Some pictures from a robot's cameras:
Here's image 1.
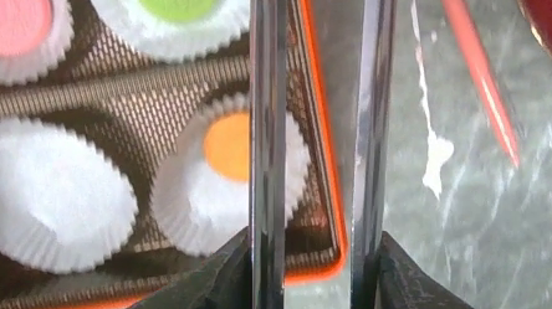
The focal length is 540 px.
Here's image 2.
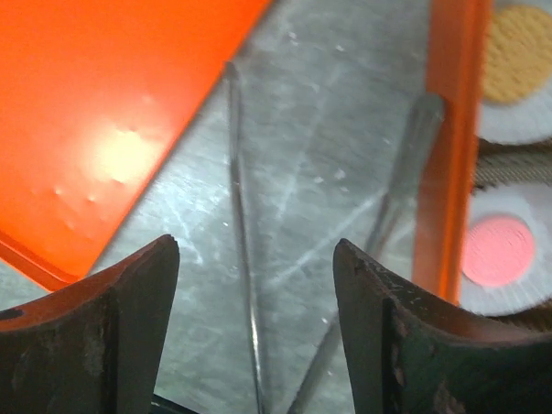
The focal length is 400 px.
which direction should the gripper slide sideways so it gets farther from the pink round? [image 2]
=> left
